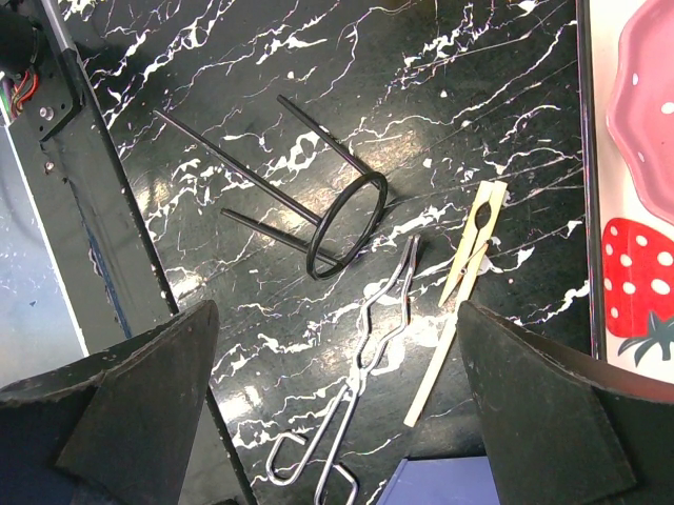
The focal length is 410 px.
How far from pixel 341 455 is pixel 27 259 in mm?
409

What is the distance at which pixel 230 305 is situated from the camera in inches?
14.15

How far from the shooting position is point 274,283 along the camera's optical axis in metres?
0.342

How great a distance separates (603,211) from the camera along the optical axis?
0.794 ft

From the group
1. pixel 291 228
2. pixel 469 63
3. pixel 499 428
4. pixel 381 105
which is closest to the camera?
pixel 499 428

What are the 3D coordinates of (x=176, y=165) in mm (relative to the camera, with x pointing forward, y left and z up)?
(381, 153, 85)

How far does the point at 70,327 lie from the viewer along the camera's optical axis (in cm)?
43.3

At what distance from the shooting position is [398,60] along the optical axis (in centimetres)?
30.0

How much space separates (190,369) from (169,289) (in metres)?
0.291

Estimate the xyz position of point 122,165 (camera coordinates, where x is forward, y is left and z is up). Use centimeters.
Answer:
(40.7, 21.7, 9.1)

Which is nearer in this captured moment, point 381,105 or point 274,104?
point 381,105

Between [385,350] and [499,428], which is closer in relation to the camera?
[499,428]

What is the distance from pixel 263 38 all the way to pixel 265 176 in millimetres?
116

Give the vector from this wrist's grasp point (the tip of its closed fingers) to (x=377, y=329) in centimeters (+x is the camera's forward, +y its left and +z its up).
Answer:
(15.9, -2.9, -3.5)

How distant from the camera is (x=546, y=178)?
10.41 inches

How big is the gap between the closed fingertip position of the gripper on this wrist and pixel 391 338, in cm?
16.4

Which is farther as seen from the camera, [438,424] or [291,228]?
[291,228]

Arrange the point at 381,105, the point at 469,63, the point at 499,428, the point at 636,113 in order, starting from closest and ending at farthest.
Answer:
the point at 499,428
the point at 636,113
the point at 469,63
the point at 381,105

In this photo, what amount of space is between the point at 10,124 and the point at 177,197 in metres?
0.261

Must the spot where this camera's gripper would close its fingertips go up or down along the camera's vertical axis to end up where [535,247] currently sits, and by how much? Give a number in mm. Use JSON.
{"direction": "up", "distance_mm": 25}

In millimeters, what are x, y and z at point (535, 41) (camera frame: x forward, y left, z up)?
(266, -127, 140)

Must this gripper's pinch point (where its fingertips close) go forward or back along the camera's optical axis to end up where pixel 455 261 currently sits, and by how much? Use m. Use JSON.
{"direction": "forward", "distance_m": 0.126}

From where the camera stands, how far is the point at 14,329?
18.53 inches

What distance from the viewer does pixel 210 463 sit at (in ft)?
1.205

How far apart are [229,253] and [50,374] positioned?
0.278 metres

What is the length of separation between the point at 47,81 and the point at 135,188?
167mm

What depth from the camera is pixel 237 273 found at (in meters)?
0.356
